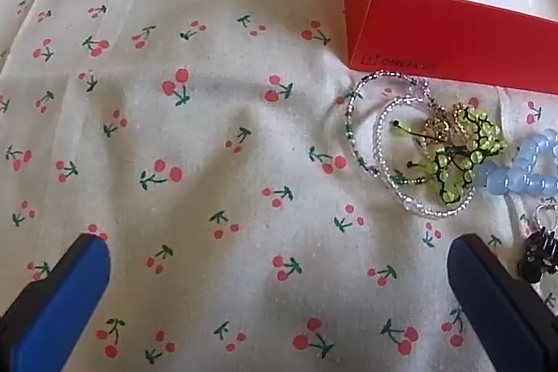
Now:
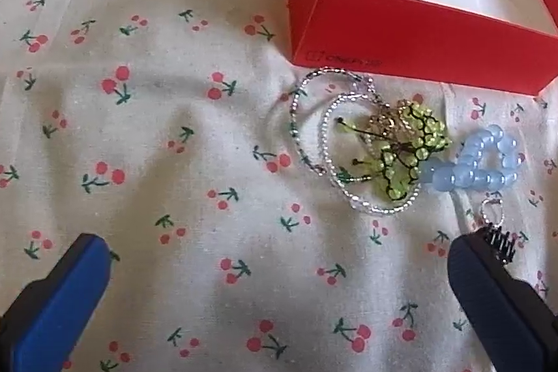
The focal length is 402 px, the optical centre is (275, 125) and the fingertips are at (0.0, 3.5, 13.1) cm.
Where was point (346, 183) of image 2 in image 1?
[400, 185]
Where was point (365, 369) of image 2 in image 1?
out of view
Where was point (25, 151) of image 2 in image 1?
[86, 148]
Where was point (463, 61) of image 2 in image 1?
[518, 64]
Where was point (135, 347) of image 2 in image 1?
[181, 338]
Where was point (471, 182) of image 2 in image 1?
[525, 186]
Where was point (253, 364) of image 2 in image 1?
[298, 361]
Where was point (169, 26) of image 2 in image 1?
[228, 31]
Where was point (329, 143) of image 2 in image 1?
[384, 145]
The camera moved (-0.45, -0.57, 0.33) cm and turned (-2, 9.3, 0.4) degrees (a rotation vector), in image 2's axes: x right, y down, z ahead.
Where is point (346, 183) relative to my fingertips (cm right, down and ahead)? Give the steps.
Same point in image 1: (400, 185)
Lens distortion: too large to triangulate
Depth ~ 18.2 cm
Right of the camera = (x - centre x) * depth / focal length = (346 - 275) * 18.2 / 402 = 3.2 cm
Down from the camera = (y - centre y) * depth / focal length = (183 - 125) * 18.2 / 402 = 2.6 cm
Offset = (right, down, depth) - fingertips = (3.2, 2.6, 18.2) - (0.0, 3.5, 13.1) = (3.2, -0.9, 5.1) cm
Between the fingers? no
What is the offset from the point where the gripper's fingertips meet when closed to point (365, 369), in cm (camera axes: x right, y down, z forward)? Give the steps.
Same point in image 1: out of view, so can't triangulate
Depth ~ 14.2 cm
Right of the camera ~ 3.7 cm
Down from the camera ~ 10.2 cm
Offset = (right, down, depth) - fingertips = (3.7, 10.2, 14.2) - (0.0, 3.5, 13.1) = (3.7, 6.7, 1.1) cm
Between the fingers? no
